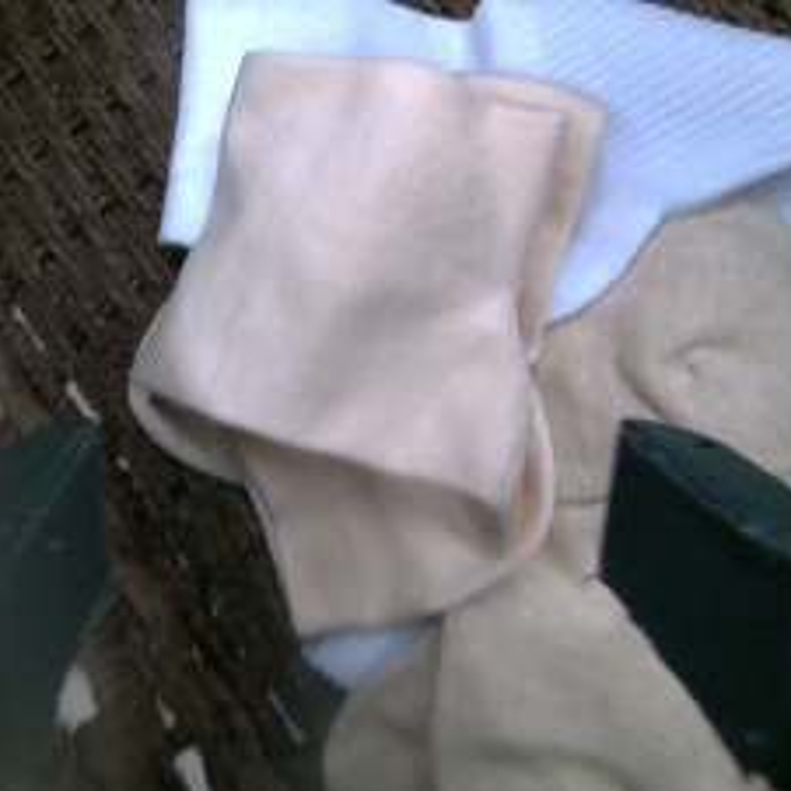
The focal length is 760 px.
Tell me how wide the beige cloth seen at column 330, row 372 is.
8.4cm, roughly.
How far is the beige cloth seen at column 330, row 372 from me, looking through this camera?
Estimated at 16.0cm.
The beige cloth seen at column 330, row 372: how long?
About 12.6cm.
